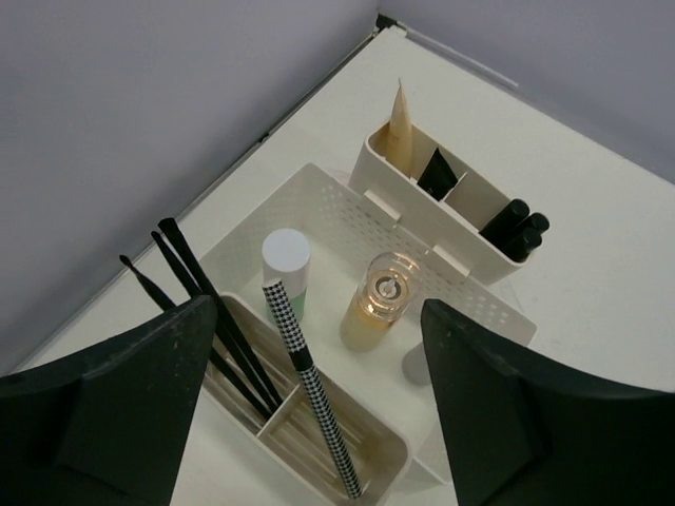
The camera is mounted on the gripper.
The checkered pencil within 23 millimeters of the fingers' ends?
No.

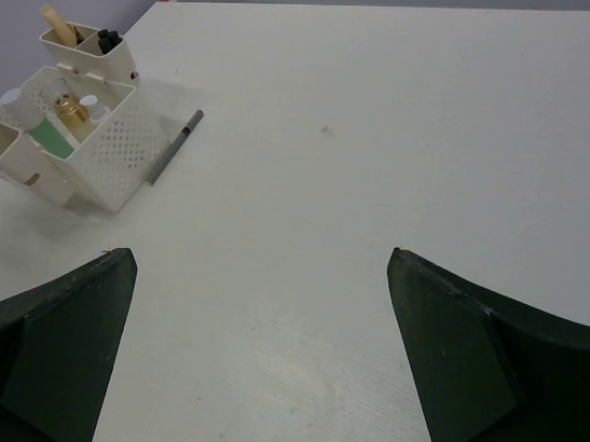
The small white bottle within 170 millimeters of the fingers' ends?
No.

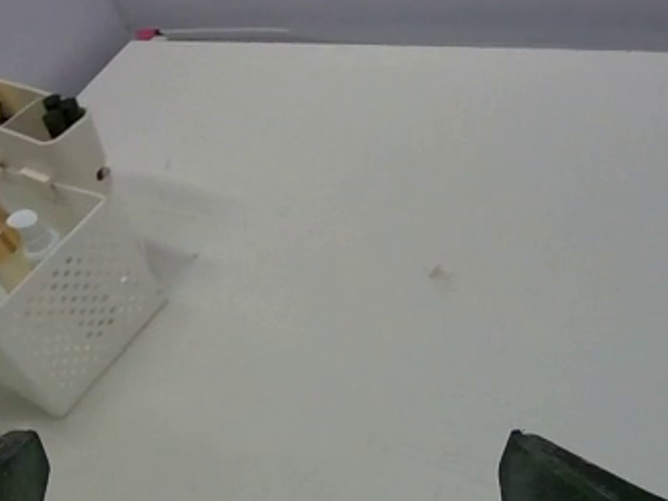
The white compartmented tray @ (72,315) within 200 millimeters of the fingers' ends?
No.

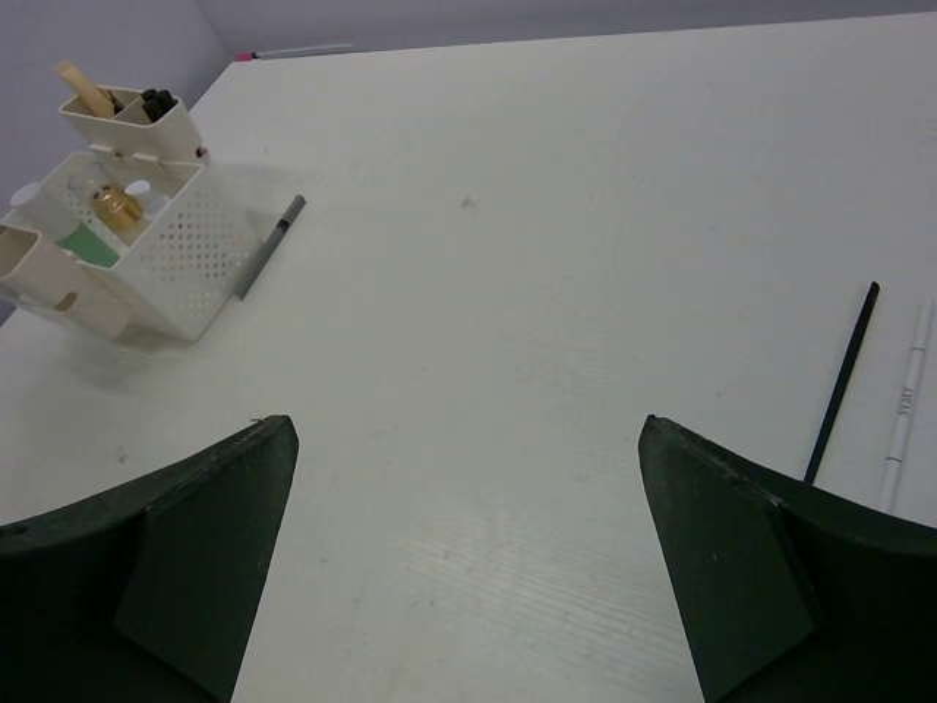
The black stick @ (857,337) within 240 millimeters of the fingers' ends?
No.

